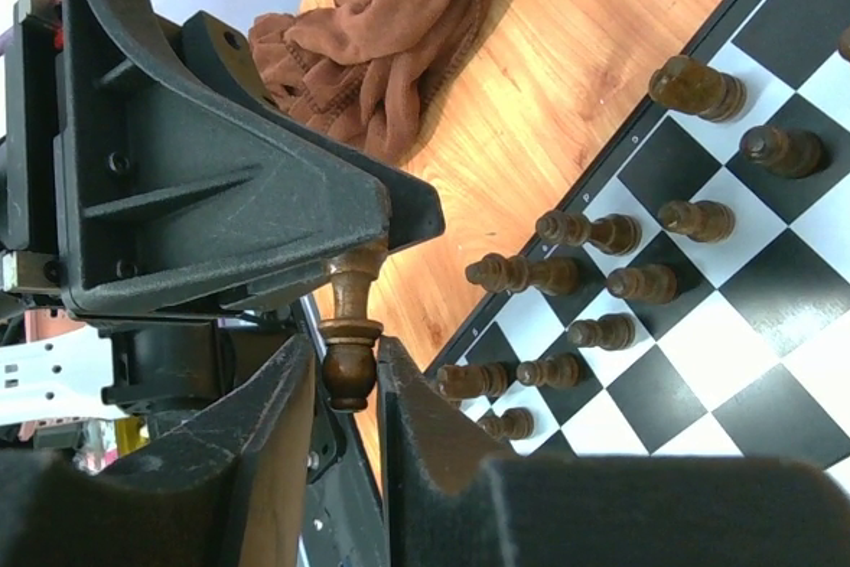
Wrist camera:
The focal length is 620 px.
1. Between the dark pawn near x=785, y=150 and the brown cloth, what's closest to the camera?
The dark pawn
